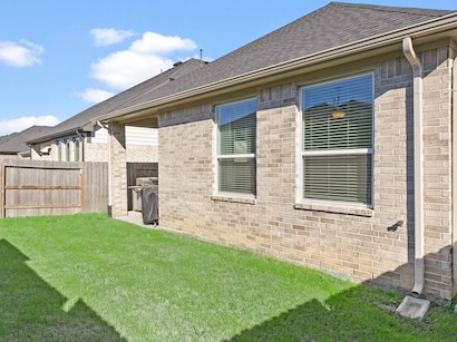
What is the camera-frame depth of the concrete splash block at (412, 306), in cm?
368.0
